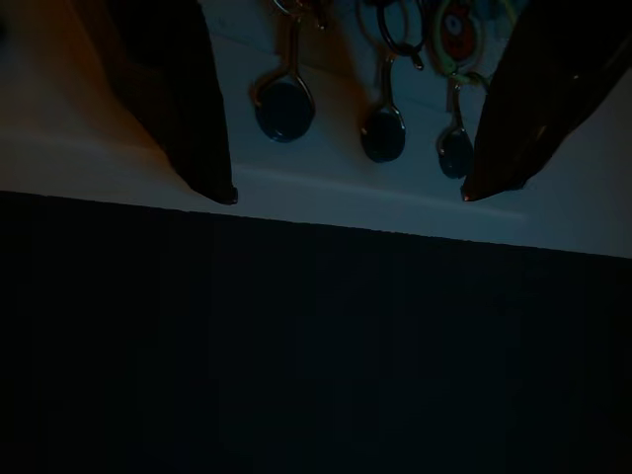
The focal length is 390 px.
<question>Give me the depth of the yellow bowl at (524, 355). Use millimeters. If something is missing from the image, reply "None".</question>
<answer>None</answer>
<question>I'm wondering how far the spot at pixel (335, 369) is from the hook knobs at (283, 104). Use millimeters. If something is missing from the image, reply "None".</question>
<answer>90 mm</answer>
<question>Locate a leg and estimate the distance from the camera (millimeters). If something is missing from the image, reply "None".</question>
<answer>None</answer>
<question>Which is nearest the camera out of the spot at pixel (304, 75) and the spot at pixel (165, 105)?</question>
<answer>The spot at pixel (165, 105)</answer>
